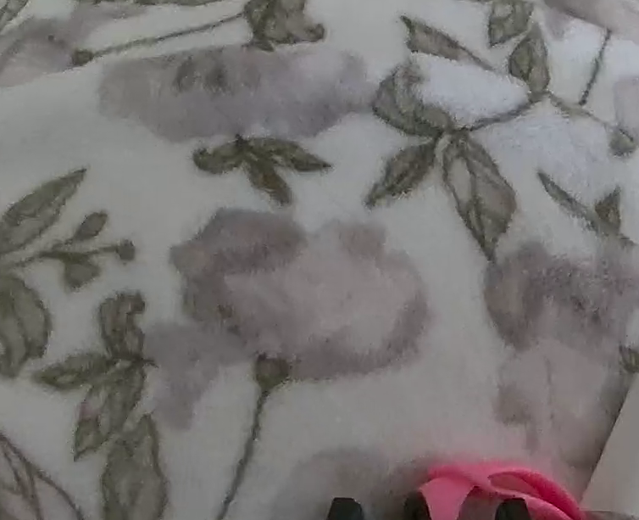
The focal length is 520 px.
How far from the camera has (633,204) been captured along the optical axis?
0.146 metres

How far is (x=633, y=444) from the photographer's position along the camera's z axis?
112 millimetres

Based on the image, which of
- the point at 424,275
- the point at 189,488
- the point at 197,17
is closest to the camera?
the point at 189,488

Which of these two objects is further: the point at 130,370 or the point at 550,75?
the point at 550,75

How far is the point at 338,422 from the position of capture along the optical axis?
0.123 metres

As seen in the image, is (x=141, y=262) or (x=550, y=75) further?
(x=550, y=75)

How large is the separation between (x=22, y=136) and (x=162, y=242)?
0.062 metres

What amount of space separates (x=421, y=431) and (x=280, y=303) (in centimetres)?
4.8

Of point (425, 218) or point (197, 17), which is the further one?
point (197, 17)

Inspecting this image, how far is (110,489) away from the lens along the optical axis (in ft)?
0.373

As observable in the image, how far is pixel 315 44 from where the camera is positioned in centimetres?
16.5

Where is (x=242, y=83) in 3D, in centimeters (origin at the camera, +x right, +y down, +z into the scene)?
(-2.3, -5.1, 14.2)

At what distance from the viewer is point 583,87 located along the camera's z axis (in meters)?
0.168

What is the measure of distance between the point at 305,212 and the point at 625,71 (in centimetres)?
13.9

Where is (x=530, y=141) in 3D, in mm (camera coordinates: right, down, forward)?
(63, -39, 149)

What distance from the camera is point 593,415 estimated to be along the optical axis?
12.7cm

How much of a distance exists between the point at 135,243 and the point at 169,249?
0.010m

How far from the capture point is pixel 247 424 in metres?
0.122

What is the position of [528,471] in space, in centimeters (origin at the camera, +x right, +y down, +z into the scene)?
(5.1, 5.1, 11.2)

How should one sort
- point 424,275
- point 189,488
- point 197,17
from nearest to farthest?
1. point 189,488
2. point 424,275
3. point 197,17

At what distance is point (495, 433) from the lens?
12.4 centimetres

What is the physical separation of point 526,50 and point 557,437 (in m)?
0.136

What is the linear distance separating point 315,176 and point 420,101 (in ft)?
0.125
